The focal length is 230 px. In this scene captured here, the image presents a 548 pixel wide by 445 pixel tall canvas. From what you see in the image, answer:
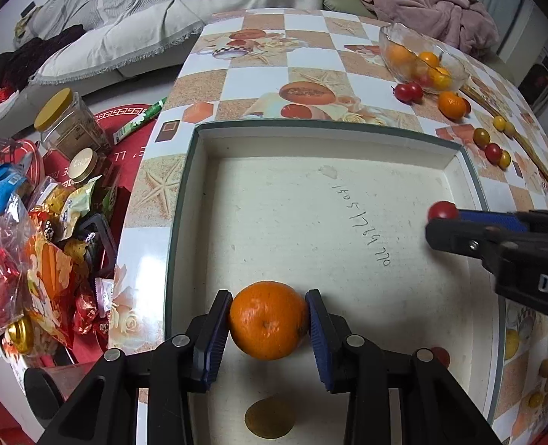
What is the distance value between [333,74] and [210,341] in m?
0.266

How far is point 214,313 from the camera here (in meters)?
0.093

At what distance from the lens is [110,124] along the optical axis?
0.463 m

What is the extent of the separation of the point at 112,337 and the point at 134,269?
0.055m

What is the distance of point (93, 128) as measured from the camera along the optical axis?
0.377 metres

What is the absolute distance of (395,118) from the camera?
0.629ft

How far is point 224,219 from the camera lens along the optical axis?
15.0cm

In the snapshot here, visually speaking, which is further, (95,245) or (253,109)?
(95,245)

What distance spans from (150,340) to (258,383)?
7.4cm

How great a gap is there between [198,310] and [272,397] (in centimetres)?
6.9

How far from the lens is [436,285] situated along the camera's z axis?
131 millimetres

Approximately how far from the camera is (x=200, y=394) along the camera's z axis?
0.355ft

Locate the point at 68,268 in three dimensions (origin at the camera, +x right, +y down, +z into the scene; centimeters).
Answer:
(-27.2, 5.7, 21.8)

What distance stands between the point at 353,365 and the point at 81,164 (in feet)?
1.646

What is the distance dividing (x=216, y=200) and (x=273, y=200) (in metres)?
0.038

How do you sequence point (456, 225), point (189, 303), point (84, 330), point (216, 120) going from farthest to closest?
point (84, 330), point (216, 120), point (189, 303), point (456, 225)

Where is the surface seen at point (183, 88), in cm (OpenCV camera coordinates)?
(-9.6, -14.7, 21.1)

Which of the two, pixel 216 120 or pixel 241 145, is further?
pixel 216 120

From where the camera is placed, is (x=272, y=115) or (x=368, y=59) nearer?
(x=272, y=115)

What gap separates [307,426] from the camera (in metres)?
0.100

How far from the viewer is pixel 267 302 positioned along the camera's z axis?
9.6 centimetres

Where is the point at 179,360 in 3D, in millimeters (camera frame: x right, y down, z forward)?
(-32, 46, 65)

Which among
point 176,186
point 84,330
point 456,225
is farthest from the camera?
point 84,330
